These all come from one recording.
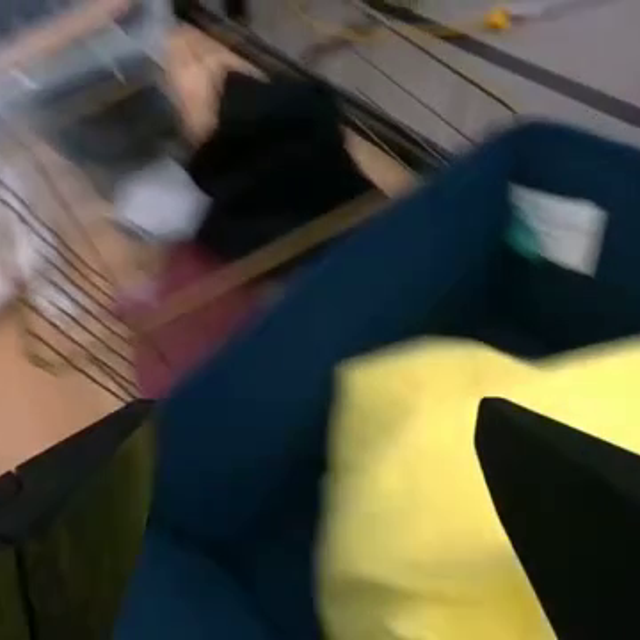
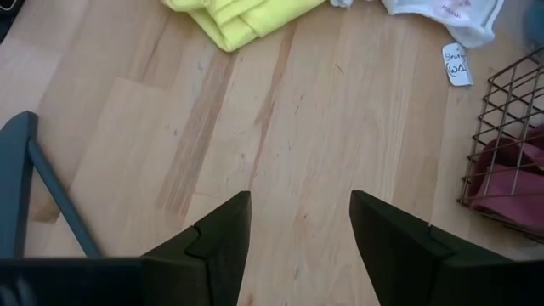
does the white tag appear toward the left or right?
right
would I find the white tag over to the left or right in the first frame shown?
right
